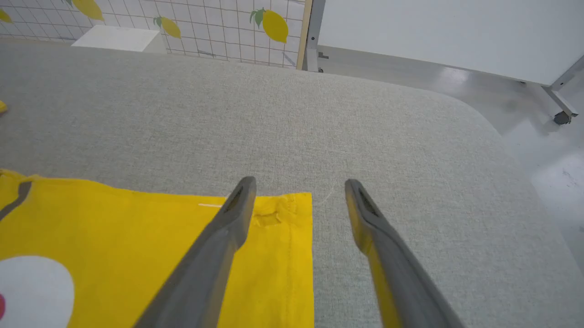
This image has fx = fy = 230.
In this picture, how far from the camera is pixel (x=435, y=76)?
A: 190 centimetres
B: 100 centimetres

B

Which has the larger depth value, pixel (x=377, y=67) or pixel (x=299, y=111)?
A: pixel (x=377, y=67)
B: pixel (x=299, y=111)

A

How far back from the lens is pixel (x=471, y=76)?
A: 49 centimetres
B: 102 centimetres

B

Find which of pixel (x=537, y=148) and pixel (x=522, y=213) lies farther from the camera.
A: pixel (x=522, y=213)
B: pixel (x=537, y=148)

B

